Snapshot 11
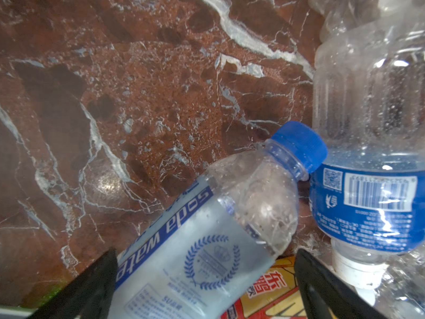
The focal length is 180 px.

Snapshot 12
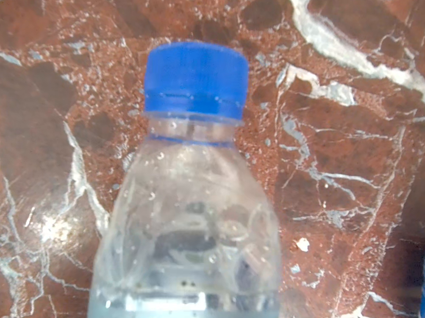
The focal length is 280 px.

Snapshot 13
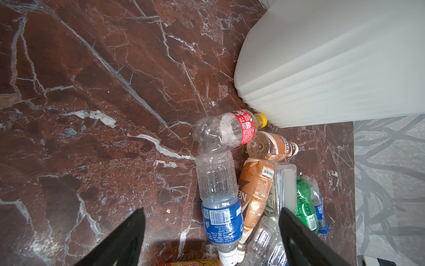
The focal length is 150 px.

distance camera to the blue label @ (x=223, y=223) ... 21.2 centimeters
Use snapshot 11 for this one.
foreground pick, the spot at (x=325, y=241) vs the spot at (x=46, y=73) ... the spot at (x=46, y=73)
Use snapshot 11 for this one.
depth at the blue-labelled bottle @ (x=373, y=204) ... 10.5 centimeters
